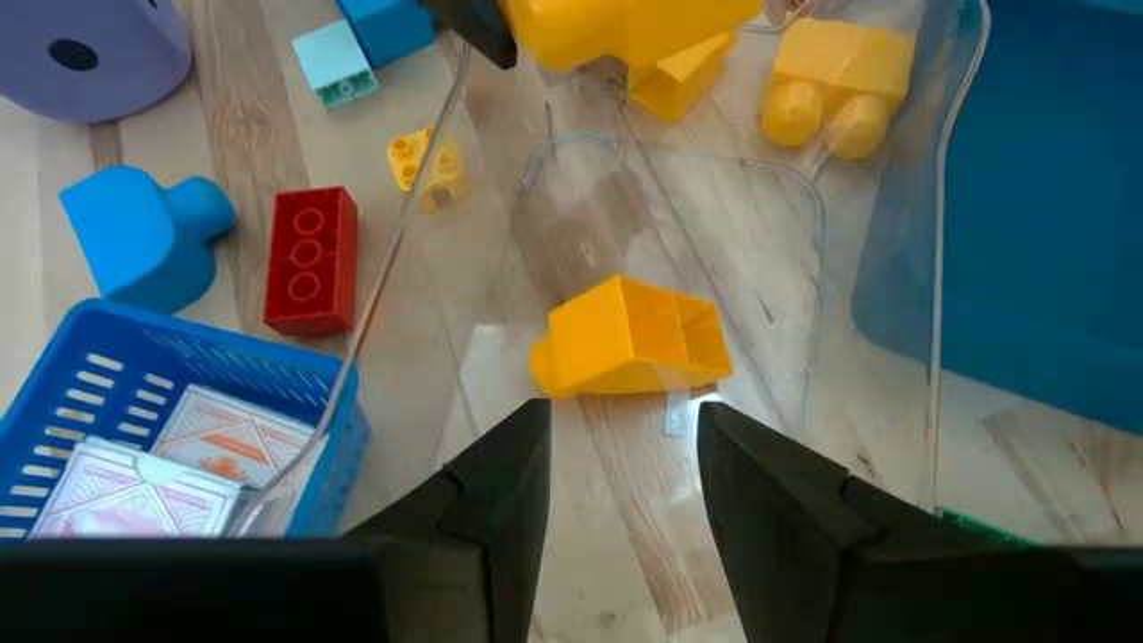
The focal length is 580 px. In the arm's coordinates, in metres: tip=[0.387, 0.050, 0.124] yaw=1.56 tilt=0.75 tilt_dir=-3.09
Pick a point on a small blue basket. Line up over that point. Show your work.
Small blue basket: at (125, 356)
Spot straight below the gripper: (615, 500)
Gap right in the image ~ -0.190 m
Gap up in the image ~ 0.049 m
Image right, in the arm's axes = (cos(yaw), sin(yaw)) = (cos(1.56), sin(1.56)) = (0.011, 1.000)
Image up, in the arm's axes = (-sin(yaw), cos(yaw)) = (-1.000, 0.011)
Move = gap right * image right + gap up * image up = -0.190 * (0.011, 1.000) + 0.049 * (-1.000, 0.011) = (-0.051, -0.189) m
New position = tip + move = (0.387, 0.050) + (-0.051, -0.189) = (0.336, -0.139) m
Distance to move = sqrt((-0.051)**2 + (-0.189)**2) = 0.196 m
Lined up before moving (within 0.02 m)? 0.196 >= 0.02, so no
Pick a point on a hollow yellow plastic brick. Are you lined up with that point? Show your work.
Hollow yellow plastic brick: at (843, 63)
Spot straight below the gripper: (615, 500)
Gap right in the image ~ 0.111 m
Gap up in the image ~ 0.193 m
Image right, in the arm's axes = (cos(yaw), sin(yaw)) = (cos(1.56), sin(1.56)) = (0.011, 1.000)
Image up, in the arm's axes = (-sin(yaw), cos(yaw)) = (-1.000, 0.011)
Move = gap right * image right + gap up * image up = 0.111 * (0.011, 1.000) + 0.193 * (-1.000, 0.011) = (-0.192, 0.113) m
New position = tip + move = (0.387, 0.050) + (-0.192, 0.113) = (0.195, 0.163) m
Distance to move = sqrt((-0.192)**2 + 0.113**2) = 0.223 m
Lined up (within 0.02 m)? 0.223 >= 0.02, so no
